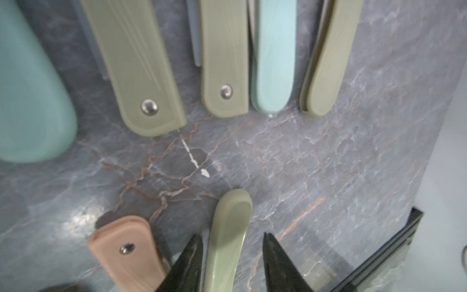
> For the pink knife @ (126, 252), what's the left/right correction for the gripper? Roughly is fine. Write numbers in words.
left five centimetres
> From where the fingers are now, what move reaches the olive fruit knife @ (228, 222)? Give all three directions. Roughly is fine. Write numbers in words.
left zero centimetres, up one centimetre, forward zero centimetres
